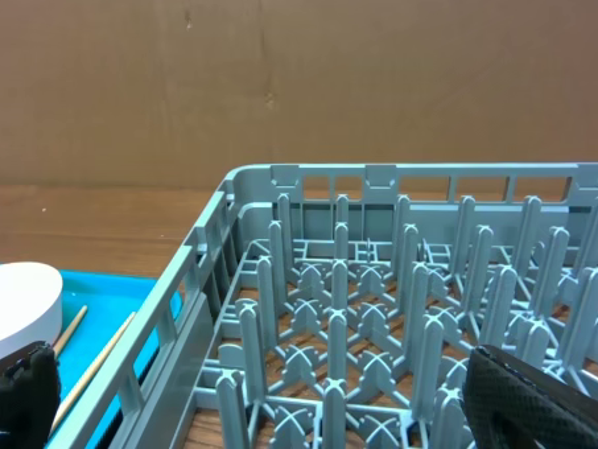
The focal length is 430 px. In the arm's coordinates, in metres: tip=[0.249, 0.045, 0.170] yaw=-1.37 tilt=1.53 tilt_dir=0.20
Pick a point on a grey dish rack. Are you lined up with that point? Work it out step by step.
Grey dish rack: at (450, 268)
Spot straight below the gripper: below the image
Offset right in the image ≈ 0.168 m
Offset up in the image ≈ 0.268 m
Image right, in the arm's axes = (cos(yaw), sin(yaw)) = (cos(-1.37), sin(-1.37)) = (0.199, -0.980)
Image up, in the arm's axes = (-sin(yaw), cos(yaw)) = (0.980, 0.199)
Move = offset right × image right + offset up × image up = 0.168 × (0.199, -0.980) + 0.268 × (0.980, 0.199) = (0.296, -0.111) m
Goal = tip + move = (0.249, 0.045) + (0.296, -0.111) = (0.545, -0.066) m
Length of the move = √(0.296² + (-0.111)²) = 0.316 m
Lined up (within 0.02 m)? 0.316 ≥ 0.02, so no
